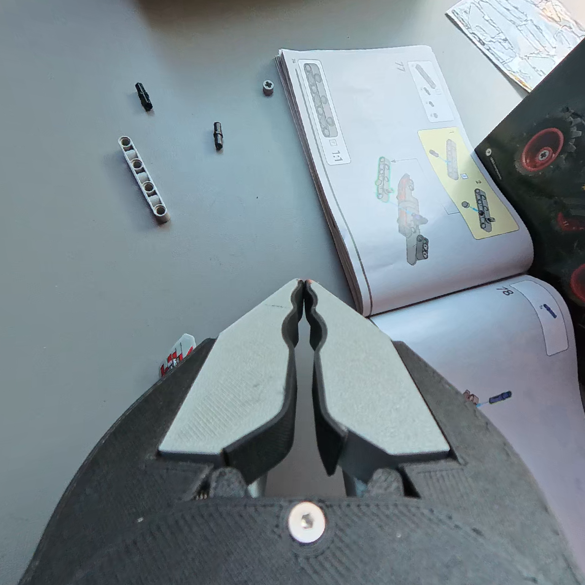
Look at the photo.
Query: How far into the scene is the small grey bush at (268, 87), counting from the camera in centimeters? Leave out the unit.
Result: 22
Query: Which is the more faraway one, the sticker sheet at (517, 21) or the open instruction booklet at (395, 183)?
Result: sticker sheet
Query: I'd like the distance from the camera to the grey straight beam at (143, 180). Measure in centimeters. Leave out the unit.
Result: 19
